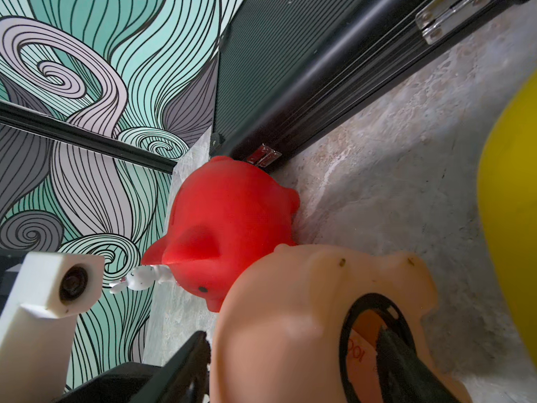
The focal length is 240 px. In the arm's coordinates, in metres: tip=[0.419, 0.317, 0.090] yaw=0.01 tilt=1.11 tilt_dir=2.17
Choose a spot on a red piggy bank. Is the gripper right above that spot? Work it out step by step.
Red piggy bank: at (227, 218)
Going straight down, the gripper lands at: (387, 332)
Error right in the image ≈ -0.069 m
Error up in the image ≈ 0.067 m
Image right, in the arm's axes = (cos(yaw), sin(yaw)) = (cos(0.01), sin(0.01)) = (1.000, 0.010)
Image up, in the arm's axes = (-sin(yaw), cos(yaw)) = (-0.010, 1.000)
Move = error right × image right + error up × image up = -0.069 × (1.000, 0.010) + 0.067 × (-0.010, 1.000) = (-0.070, 0.066) m
Target = tip + move = (0.419, 0.317) + (-0.070, 0.066) = (0.349, 0.383) m
Length of the move = √((-0.070)² + 0.066²) = 0.096 m
Lined up (within 0.02 m)? 0.096 ≥ 0.02, so no
